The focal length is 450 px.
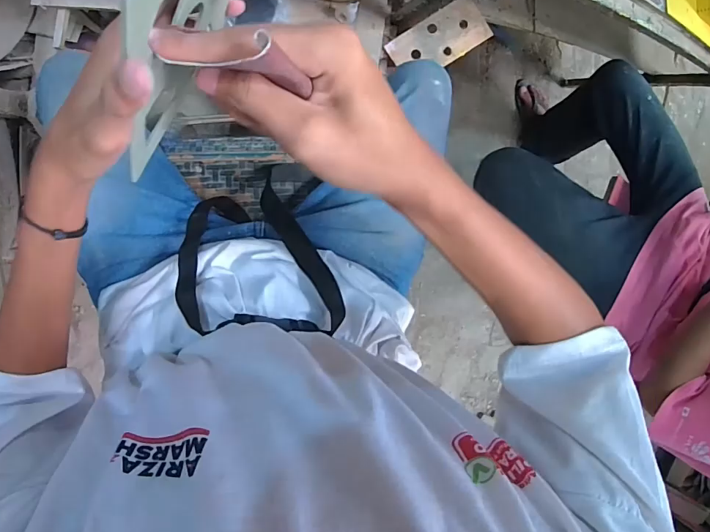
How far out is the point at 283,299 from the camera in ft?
1.313

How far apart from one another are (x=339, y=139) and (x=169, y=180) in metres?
0.354

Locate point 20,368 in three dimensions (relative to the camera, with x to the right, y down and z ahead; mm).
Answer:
(-229, 80, 247)

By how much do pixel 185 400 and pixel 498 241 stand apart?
0.661ft

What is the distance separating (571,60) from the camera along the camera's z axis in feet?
3.688

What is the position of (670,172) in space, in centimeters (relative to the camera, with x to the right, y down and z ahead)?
(57.5, -14.3, 64.9)

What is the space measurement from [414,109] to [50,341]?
466 mm

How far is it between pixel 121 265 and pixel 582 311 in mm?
427

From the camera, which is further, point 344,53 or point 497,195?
point 497,195

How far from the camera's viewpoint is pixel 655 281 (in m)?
0.604

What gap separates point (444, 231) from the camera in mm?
238

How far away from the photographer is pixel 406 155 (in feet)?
0.663

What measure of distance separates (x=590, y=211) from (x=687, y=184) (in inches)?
9.23

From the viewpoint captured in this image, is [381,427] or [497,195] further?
[497,195]

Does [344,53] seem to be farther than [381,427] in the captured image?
No

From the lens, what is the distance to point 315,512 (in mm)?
179

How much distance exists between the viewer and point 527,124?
43.84 inches

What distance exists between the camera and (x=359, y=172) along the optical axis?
0.196m

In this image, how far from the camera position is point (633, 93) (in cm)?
66.9

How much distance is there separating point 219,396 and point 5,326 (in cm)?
15.2

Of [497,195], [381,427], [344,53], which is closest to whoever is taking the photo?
[344,53]

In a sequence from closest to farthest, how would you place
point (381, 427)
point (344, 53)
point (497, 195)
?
1. point (344, 53)
2. point (381, 427)
3. point (497, 195)

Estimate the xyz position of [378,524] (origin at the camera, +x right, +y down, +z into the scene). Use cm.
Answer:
(1.4, 11.4, 17.6)
